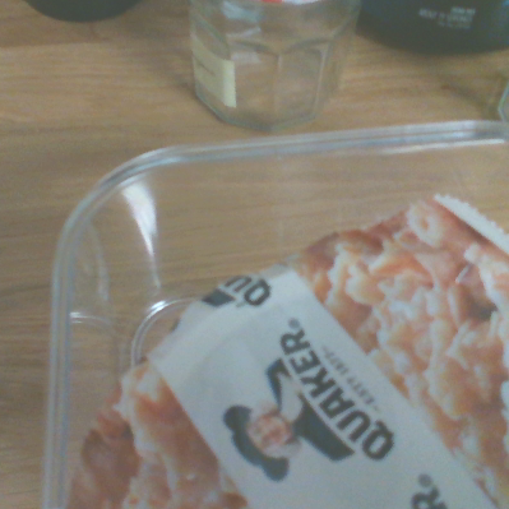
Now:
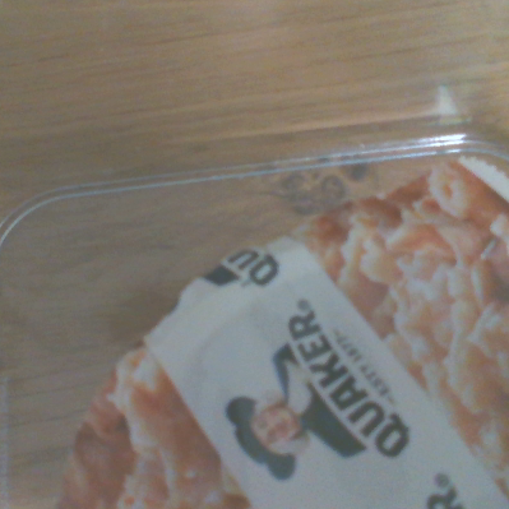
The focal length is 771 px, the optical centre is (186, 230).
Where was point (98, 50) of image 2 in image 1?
[190, 212]
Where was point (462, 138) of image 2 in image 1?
hidden
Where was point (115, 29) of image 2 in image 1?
[201, 199]
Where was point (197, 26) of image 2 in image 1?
[257, 198]
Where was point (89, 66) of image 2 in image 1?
[184, 223]
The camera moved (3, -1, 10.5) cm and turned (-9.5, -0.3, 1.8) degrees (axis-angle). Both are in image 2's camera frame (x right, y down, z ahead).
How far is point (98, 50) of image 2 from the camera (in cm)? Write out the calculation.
In image 1: (190, 212)
Lens distortion: small
With the camera's turn undone = (190, 212) rotated by (9.5, 0.3, -1.8) degrees = (192, 82)
Parallax in x = 192 - 98 = 94 px
Pixels from centre = 192 - 186 = 6 px
Depth = (focal length × move right - pixels from centre × move ahead) / parallax = (771 × 3 - 6 × 10.5) / 94 = (2313 - 63) / 94 = 2250 / 94 = 23.9 cm
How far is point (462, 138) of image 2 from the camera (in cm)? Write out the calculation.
In image 1: hidden, so can't triangulate
Depth by eye ≈ 22.7 cm
